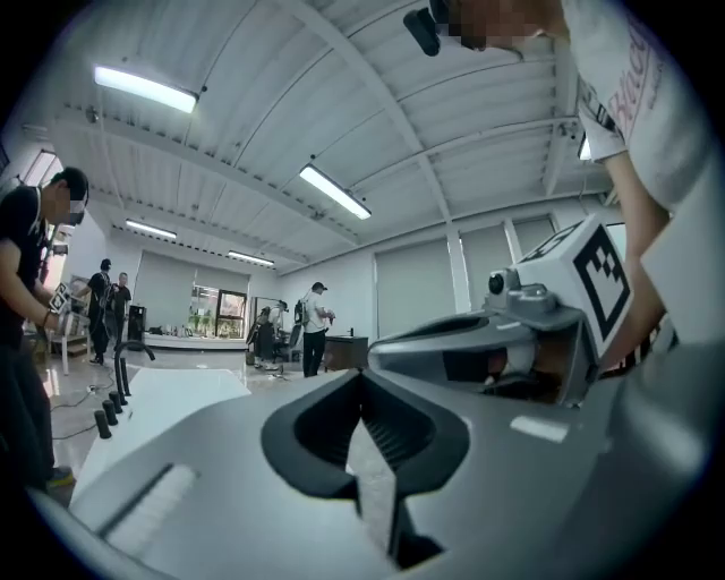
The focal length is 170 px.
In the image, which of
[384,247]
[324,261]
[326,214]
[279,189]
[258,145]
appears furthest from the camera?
[324,261]

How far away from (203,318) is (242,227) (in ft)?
9.796

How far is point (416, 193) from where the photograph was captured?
228.2cm

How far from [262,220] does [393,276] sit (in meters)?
2.770

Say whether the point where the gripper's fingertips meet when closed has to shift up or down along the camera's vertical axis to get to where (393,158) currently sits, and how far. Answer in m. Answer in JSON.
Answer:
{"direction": "up", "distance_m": 1.602}

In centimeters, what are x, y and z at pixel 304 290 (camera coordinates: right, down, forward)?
(-162.3, 2.2, 476.3)

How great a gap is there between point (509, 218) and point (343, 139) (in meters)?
2.663

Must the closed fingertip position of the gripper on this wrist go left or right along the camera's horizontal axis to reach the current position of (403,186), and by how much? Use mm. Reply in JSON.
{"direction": "right", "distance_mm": 596}

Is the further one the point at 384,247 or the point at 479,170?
the point at 384,247

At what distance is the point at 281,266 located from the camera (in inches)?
195.77

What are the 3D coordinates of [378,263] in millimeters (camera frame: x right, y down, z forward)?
(384, -567, 3618)

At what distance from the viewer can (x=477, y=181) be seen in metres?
1.914

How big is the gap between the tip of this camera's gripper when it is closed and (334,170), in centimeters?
239.4

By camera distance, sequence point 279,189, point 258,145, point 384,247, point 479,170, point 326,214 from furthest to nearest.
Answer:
point 384,247 → point 326,214 → point 279,189 → point 479,170 → point 258,145

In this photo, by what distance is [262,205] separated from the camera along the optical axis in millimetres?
2452

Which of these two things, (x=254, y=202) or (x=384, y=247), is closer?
(x=254, y=202)

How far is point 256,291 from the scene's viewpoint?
15.358 ft

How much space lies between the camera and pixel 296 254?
440.9 cm

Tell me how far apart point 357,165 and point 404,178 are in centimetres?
65.9

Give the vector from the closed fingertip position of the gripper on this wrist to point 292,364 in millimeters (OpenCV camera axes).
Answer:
(-1616, 1710, 3604)

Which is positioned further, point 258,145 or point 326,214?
point 326,214

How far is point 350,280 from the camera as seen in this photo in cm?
386.4

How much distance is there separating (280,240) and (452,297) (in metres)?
3.749

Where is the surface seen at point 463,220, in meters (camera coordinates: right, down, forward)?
(1.755, -1.188, 2.553)

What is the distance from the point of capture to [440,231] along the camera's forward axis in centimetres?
280.2

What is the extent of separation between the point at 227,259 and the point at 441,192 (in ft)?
18.204

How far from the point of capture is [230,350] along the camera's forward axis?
13.642ft
